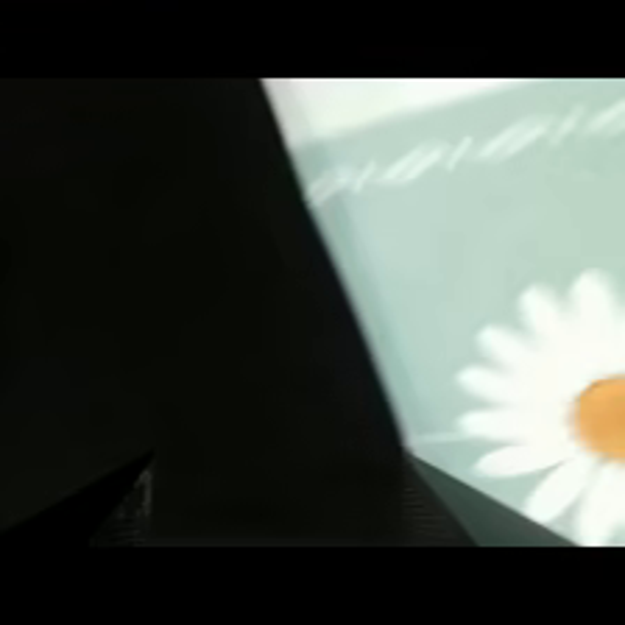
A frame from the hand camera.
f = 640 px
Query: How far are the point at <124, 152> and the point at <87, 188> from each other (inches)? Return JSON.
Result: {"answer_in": 1.0}
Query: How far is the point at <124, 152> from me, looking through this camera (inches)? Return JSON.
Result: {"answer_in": 11.4}
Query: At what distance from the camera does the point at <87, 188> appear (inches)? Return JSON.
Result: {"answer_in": 11.7}
